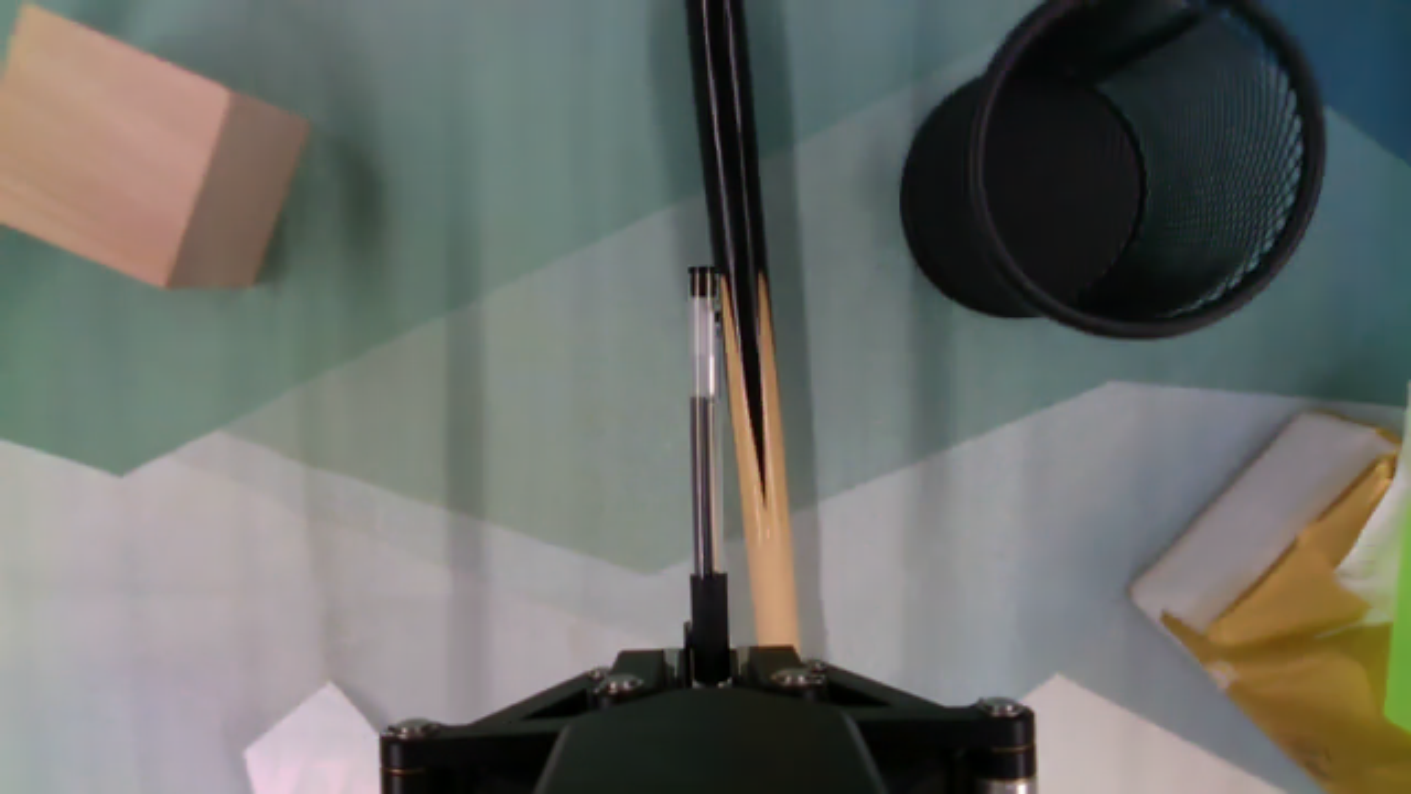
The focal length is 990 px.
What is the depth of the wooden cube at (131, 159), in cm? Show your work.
Real span ≈ 5.9 cm
Endpoints: (91, 260), (171, 64)
Span in pixels = √((171 − 91)² + (260 − 64)²) = 212 px
Distance = focal length × real span ÷ span in pixels = 990 × 5.9 ÷ 212 = 27.6 cm
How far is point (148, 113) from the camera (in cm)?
27.3
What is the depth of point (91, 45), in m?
0.269
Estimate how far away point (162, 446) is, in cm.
34.7
